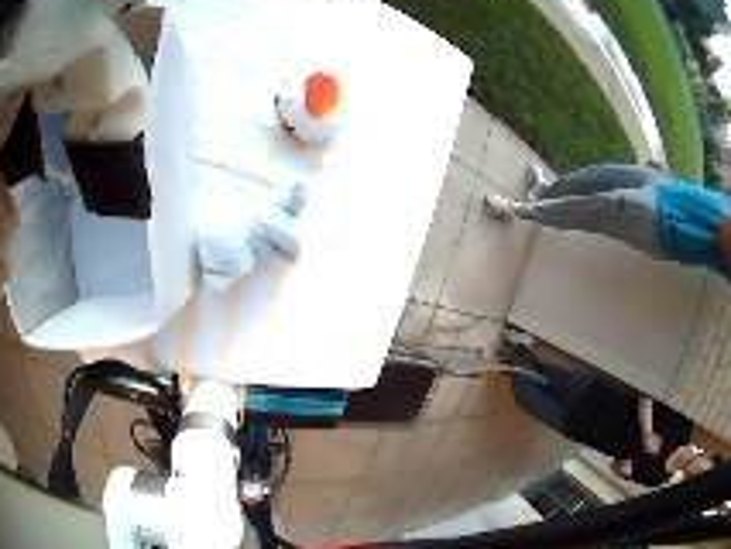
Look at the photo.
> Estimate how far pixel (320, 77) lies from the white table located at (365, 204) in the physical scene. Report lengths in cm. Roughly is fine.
about 20 cm
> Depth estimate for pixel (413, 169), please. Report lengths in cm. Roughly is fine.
about 43 cm
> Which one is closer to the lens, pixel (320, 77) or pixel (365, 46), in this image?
pixel (320, 77)
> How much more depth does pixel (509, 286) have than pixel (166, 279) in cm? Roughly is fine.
about 141 cm
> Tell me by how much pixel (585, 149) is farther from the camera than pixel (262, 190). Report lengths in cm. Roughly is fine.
about 128 cm
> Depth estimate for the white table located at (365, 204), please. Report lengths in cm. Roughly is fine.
about 41 cm
